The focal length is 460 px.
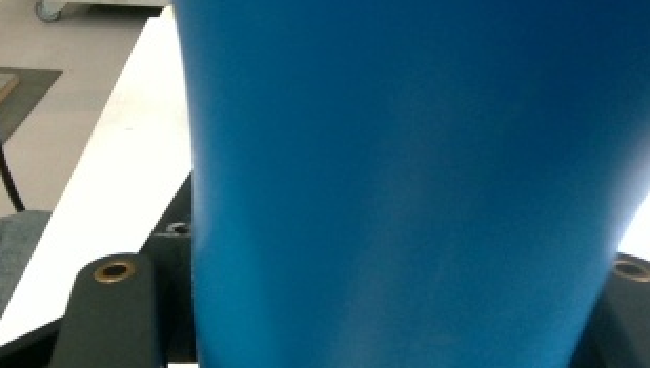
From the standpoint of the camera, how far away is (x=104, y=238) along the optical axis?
9.32 inches

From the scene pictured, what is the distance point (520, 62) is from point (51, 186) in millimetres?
1372

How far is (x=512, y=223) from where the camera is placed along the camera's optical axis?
0.046m

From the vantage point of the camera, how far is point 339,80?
0.038 m

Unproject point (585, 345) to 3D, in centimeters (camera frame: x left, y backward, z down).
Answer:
(-3.7, -6.9, 2.3)

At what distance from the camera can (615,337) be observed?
0.063 m

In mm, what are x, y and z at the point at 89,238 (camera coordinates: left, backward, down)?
(125, -236, 29)

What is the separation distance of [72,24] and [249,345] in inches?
88.70

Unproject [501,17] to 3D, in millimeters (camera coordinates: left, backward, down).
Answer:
(-13, -34, -13)

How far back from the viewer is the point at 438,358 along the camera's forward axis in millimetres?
57

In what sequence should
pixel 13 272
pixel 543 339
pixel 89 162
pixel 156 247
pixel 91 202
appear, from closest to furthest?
pixel 543 339, pixel 156 247, pixel 91 202, pixel 89 162, pixel 13 272

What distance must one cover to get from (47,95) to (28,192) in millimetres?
490

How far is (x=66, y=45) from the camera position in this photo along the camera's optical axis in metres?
1.759

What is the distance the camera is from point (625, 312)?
67 millimetres

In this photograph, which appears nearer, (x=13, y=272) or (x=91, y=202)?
(x=91, y=202)

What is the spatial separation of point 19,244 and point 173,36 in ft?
0.717

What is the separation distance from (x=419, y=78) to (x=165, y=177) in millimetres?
260

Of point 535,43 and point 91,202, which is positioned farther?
point 91,202

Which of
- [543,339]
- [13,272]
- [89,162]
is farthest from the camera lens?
[13,272]

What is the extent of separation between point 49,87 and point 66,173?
0.498 meters

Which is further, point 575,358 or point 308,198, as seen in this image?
point 575,358

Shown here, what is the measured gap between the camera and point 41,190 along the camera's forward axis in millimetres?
1173

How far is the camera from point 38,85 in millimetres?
1536
